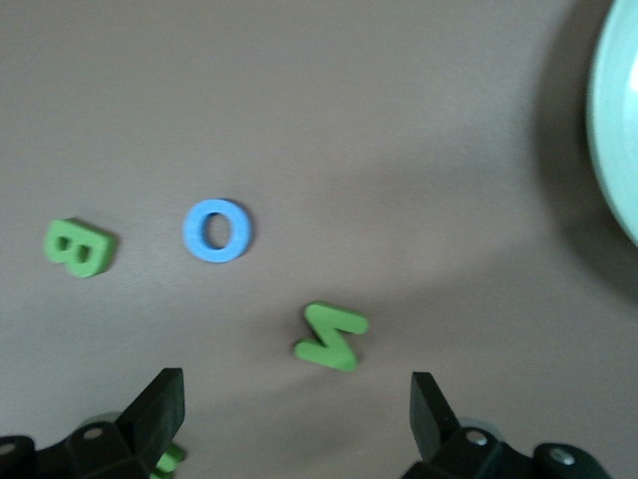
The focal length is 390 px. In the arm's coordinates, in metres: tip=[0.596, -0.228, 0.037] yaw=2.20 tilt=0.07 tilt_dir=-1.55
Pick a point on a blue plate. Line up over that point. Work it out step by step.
Blue plate: at (612, 109)
Where the gripper would land: (305, 362)
Gap right in the picture ≈ 0.141 m
Gap up in the picture ≈ 0.119 m
Picture right, in the arm's axes = (cos(yaw), sin(yaw)) = (cos(2.20), sin(2.20)) = (-0.589, 0.808)
Picture up, in the arm's axes = (-sin(yaw), cos(yaw)) = (-0.808, -0.589)
Move = gap right × picture right + gap up × picture up = 0.141 × (-0.589, 0.808) + 0.119 × (-0.808, -0.589) = (-0.179, 0.044) m
Target = tip + move = (0.596, -0.228) + (-0.179, 0.044) = (0.417, -0.184) m
Distance to move = √((-0.179)² + 0.044²) = 0.184 m
Already lined up (within 0.02 m)? 0.184 ≥ 0.02, so no
